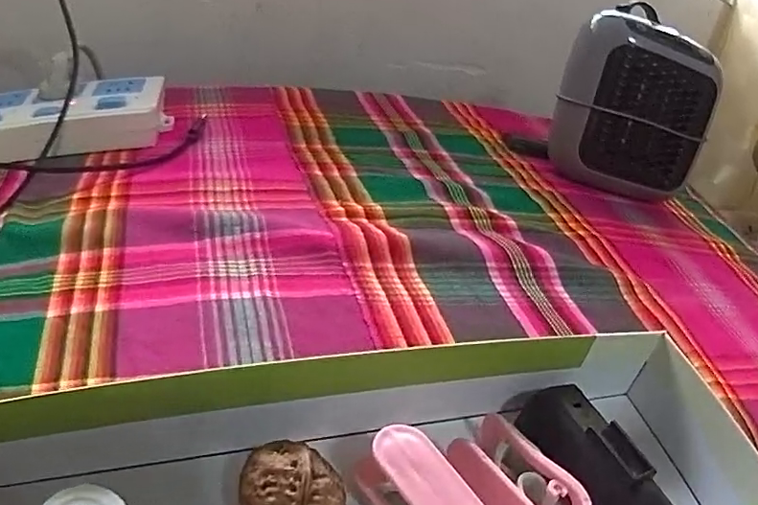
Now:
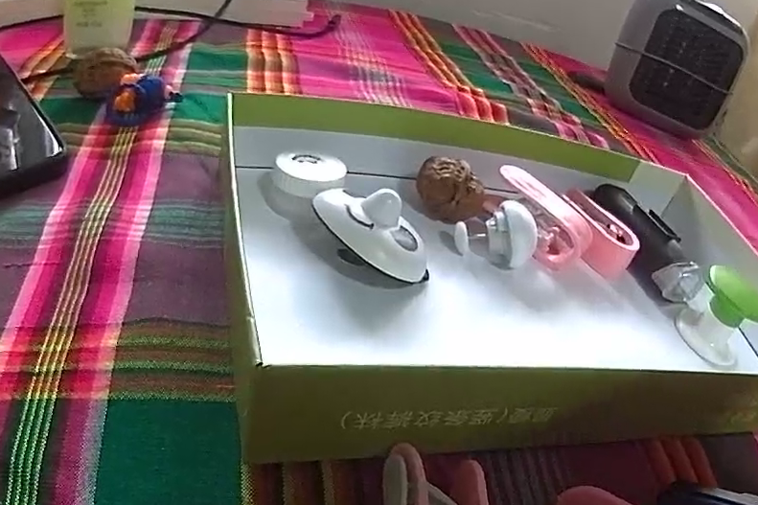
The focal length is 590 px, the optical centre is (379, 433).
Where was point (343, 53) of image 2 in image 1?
[196, 185]
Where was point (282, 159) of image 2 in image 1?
out of view
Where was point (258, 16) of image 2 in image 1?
[99, 141]
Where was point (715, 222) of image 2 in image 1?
[705, 410]
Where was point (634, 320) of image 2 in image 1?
out of view
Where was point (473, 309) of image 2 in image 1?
out of view
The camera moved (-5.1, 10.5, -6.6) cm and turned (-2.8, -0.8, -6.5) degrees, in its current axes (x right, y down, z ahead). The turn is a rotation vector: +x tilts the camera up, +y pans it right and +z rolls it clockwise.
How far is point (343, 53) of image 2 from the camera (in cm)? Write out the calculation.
Same point in image 1: (196, 185)
Lens distortion: too large to triangulate
Depth by eye ≈ 33.8 cm
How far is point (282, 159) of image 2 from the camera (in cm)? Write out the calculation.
Same point in image 1: out of view, so can't triangulate
Depth by eye ≈ 19.5 cm
